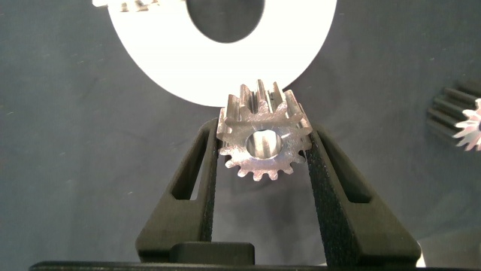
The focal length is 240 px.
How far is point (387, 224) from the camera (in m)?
0.069
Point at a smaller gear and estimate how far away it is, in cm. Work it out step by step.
Location: (261, 138)
Endpoints: (240, 89), (280, 169)
Apparent size = sqrt((280 - 240)**2 + (169 - 89)**2) = 89 px
Actual size ~ 4.2 cm
Depth = focal length * actual size / apparent size = 240 * 4.2 / 89 = 11.3 cm
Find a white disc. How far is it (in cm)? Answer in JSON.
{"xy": [150, 53], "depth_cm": 15.8}
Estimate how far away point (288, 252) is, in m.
0.275
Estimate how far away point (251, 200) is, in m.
0.235
